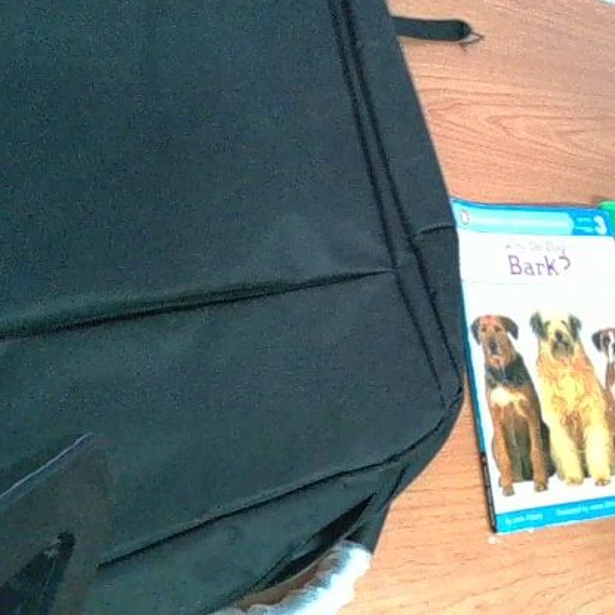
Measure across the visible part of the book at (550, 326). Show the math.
Real span ≈ 22.6 cm
Opposite edges: (532, 208), (581, 518)
Span in the image = √((581 - 532)² + (518 - 208)²) = 314 px
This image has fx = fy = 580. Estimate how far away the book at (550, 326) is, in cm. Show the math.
Depth = focal length × real span / span in the image = 580 × 22.6 / 314 = 41.7 cm
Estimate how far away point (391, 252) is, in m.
0.358
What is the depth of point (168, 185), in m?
0.297
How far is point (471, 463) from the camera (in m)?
0.371
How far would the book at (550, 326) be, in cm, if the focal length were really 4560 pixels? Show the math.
Depth = focal length × real span / span in the image = 4560 × 22.6 / 314 = 328.2 cm
